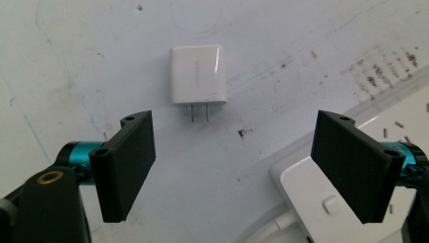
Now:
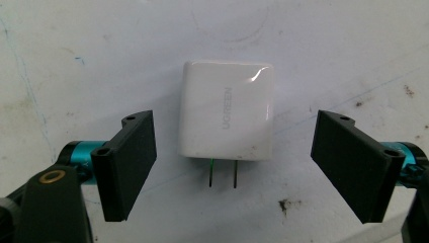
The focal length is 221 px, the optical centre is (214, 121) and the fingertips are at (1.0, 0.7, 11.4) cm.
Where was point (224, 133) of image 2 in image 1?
[196, 87]
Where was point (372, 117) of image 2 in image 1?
[292, 73]
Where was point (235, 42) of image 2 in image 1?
[201, 33]
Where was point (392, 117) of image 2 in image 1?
[304, 72]
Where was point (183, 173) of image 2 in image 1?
[176, 120]
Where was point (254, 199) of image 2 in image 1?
[222, 132]
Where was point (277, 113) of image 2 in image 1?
[232, 77]
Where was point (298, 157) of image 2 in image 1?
[248, 102]
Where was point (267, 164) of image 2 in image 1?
[228, 108]
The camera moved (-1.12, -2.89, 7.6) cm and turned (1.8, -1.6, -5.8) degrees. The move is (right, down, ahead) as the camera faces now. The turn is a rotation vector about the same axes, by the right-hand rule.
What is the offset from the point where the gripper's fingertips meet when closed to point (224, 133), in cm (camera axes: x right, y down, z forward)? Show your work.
In image 1: (196, 87)
Lens distortion: small
Without the rotation = (196, 87) rotated by (-1.8, 1.6, 5.8) degrees = (205, 93)
Disparity in y = 93 - 133 = -40 px
Pixels from centre = 93 - 121 = -28 px
Depth = (focal length * move down - pixels from centre * move ahead) / disparity = (221 * (-2.89) - (-28) * 7.6) / (-40) = (-638.69 - (-212.8)) / (-40) = -425.89 / (-40) = 10.6 cm
Right of the camera = (x - centre x) * depth / focal length = (224 - 214) * 10.6 / 221 = 0.5 cm
Down from the camera = (y - centre y) * depth / focal length = (133 - 121) * 10.6 / 221 = 0.6 cm
From the fingertips = (right, down, depth) - fingertips = (0.5, 0.6, 10.6) - (1.0, 0.7, 11.4) = (-0.5, -0.1, -0.8) cm
Between the fingers? yes
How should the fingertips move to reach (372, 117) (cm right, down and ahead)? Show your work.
In image 1: (292, 73)
Lens distortion: small
Without the rotation = (292, 73) rotated by (-1.8, 1.6, 5.8) degrees = (303, 88)
Disparity in x = 303 - 372 = -69 px
Pixels from centre = 303 - 214 = 89 px
Depth = (focal length * move right - pixels from centre * move ahead) / disparity = (221 * (-1.12) - 89 * 7.6) / (-69) = (-247.52 - 676.4) / (-69) = -923.92 / (-69) = 13.4 cm
Right of the camera = (x - centre x) * depth / focal length = (372 - 214) * 13.4 / 221 = 9.6 cm
Down from the camera = (y - centre y) * depth / focal length = (117 - 121) * 13.4 / 221 = -0.2 cm
From the fingertips = (right, down, depth) - fingertips = (9.6, -0.2, 13.4) - (1.0, 0.7, 11.4) = (8.6, -0.9, 2.0) cm
Between the fingers? no
